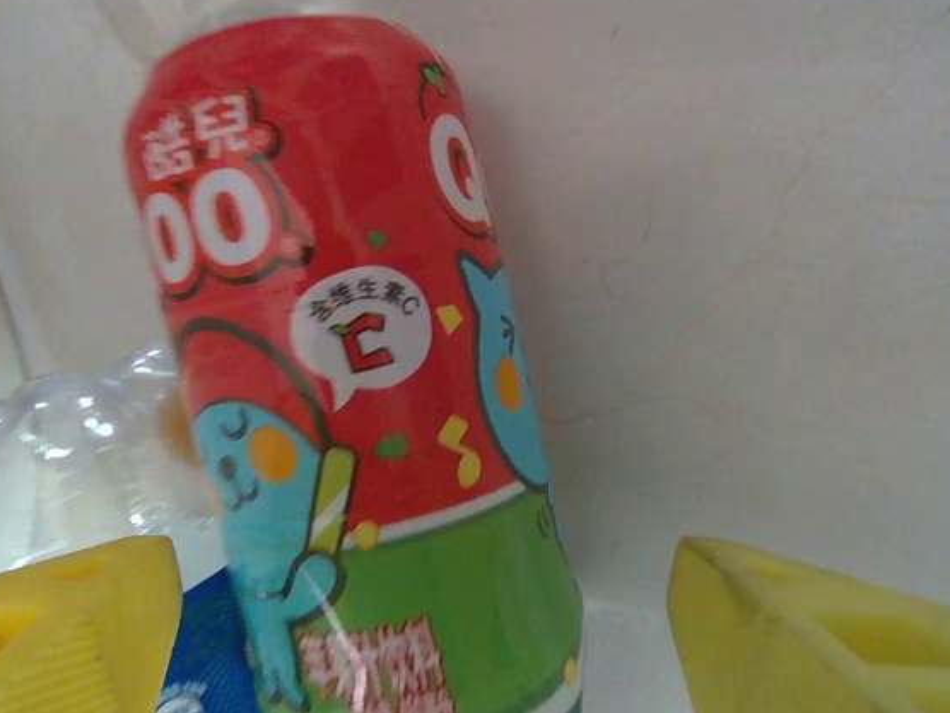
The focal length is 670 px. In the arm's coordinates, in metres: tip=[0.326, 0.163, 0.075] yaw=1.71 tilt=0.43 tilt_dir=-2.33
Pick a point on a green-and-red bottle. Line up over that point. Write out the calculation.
Green-and-red bottle: at (359, 402)
Going straight down, the gripper lands at: (432, 558)
Gap right in the picture ≈ -0.011 m
Gap up in the picture ≈ 0.023 m
Picture right, in the arm's axes = (cos(yaw), sin(yaw)) = (cos(1.71), sin(1.71)) = (-0.139, 0.990)
Picture up, in the arm's axes = (-sin(yaw), cos(yaw)) = (-0.990, -0.139)
Move = gap right × picture right + gap up × picture up = -0.011 × (-0.139, 0.990) + 0.023 × (-0.990, -0.139) = (-0.021, -0.014) m
Goal = tip + move = (0.326, 0.163) + (-0.021, -0.014) = (0.305, 0.149) m
Distance to move = √((-0.021)² + (-0.014)²) = 0.025 m
Lined up already (within 0.02 m)? 0.025 ≥ 0.02, so no
